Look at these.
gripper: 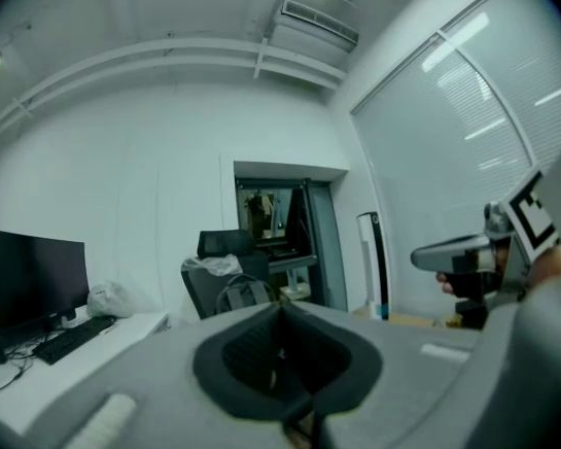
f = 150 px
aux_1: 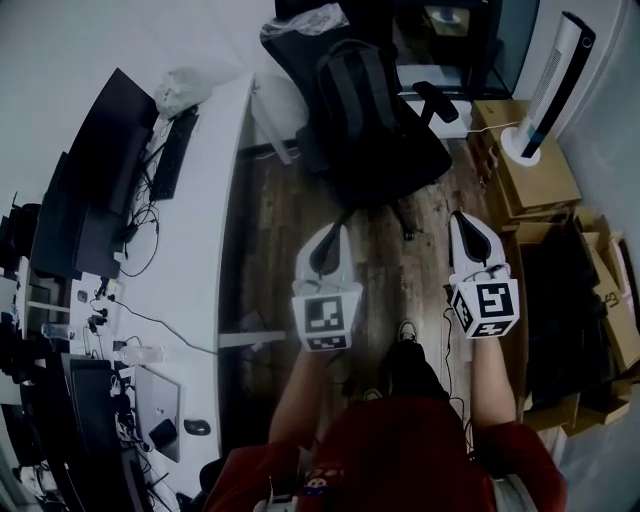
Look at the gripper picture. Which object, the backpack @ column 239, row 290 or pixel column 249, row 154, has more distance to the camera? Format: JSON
{"value": "pixel column 249, row 154"}

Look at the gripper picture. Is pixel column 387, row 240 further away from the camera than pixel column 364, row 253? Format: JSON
{"value": true}

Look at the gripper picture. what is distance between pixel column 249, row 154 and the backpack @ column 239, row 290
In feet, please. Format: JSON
{"value_ft": 3.6}

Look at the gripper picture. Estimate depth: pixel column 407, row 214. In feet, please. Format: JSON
{"value_ft": 3.8}

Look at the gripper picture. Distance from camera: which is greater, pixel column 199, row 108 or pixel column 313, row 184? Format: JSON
{"value": "pixel column 313, row 184"}

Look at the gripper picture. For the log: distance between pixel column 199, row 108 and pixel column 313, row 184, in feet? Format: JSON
{"value_ft": 5.0}

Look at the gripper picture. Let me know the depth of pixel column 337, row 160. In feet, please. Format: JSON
{"value_ft": 5.4}

